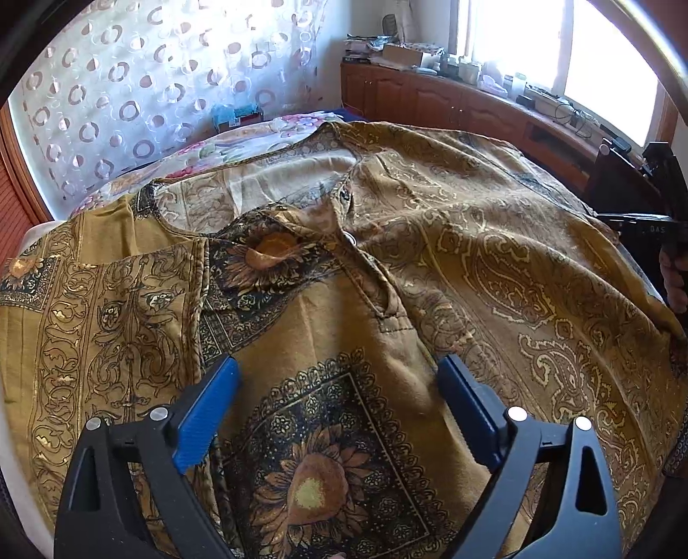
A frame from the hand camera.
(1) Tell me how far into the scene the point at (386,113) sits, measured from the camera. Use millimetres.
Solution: 1505 mm
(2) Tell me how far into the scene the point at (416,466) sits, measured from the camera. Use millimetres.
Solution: 87 mm
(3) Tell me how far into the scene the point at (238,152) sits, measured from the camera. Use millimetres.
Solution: 811 mm
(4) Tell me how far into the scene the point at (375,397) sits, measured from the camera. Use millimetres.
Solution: 104 mm
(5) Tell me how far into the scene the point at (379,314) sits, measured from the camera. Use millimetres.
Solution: 125 mm
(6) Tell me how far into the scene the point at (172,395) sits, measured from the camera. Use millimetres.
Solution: 109 mm
